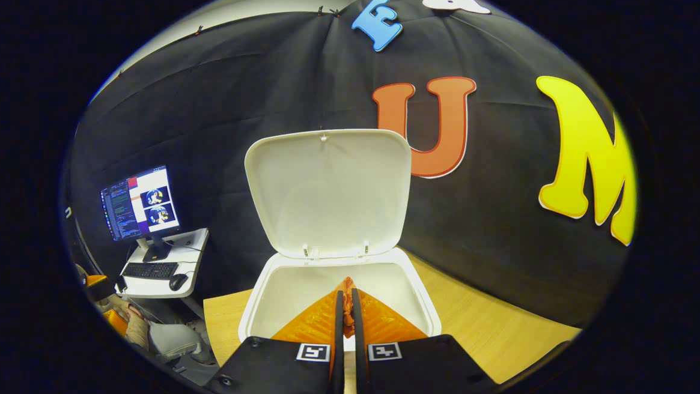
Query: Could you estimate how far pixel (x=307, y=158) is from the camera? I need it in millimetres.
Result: 204 millimetres
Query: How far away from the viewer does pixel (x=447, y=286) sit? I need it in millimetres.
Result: 458 millimetres
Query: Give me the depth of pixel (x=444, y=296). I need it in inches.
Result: 16.7 inches
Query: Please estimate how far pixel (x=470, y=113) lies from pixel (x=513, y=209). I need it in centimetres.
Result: 24.7 centimetres
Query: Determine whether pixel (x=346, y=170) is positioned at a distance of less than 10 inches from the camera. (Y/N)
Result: Y
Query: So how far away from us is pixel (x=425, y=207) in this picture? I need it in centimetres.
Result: 49.0 centimetres
